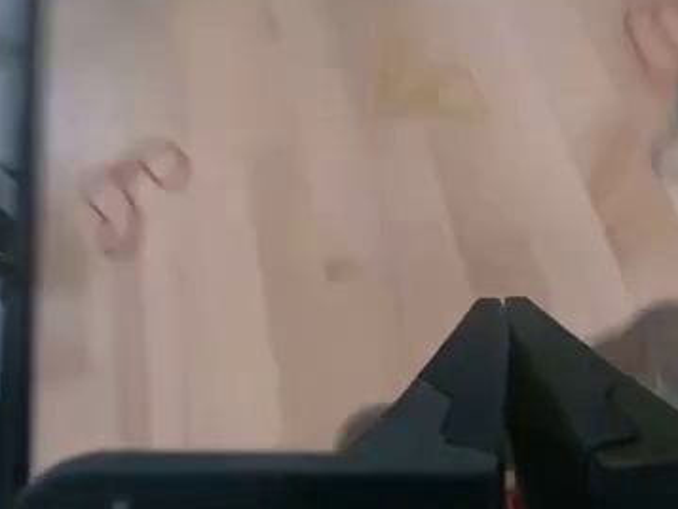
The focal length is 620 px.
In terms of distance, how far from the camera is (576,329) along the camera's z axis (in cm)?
36.1

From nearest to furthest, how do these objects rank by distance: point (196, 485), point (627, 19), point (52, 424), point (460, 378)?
point (196, 485) → point (460, 378) → point (627, 19) → point (52, 424)

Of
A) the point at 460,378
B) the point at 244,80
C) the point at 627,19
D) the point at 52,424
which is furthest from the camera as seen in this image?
the point at 244,80

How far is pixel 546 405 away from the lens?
72 mm

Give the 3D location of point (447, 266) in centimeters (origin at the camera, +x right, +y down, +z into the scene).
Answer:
(7.3, 0.8, 40.6)

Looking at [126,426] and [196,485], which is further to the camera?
[126,426]

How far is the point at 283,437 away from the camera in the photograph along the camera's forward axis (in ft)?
1.336

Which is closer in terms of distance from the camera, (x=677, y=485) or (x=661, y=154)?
(x=677, y=485)

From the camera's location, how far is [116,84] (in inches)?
23.10

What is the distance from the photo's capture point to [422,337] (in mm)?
396

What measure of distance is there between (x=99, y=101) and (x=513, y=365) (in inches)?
22.77

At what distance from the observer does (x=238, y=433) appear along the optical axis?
0.419 m

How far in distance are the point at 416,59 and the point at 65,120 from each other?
328 millimetres

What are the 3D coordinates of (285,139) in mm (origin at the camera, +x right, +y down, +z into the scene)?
(-40, -91, 494)

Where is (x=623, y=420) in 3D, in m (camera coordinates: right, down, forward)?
(0.029, 0.017, 0.059)

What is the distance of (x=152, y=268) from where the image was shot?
1.622 ft

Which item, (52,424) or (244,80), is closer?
(52,424)

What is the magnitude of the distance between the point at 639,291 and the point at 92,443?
1.246 ft

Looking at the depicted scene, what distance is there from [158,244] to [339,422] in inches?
8.15

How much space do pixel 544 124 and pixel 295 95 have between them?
204 mm

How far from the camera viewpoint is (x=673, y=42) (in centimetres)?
40.2

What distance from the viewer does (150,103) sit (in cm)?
56.2

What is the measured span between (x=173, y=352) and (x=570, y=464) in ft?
1.385
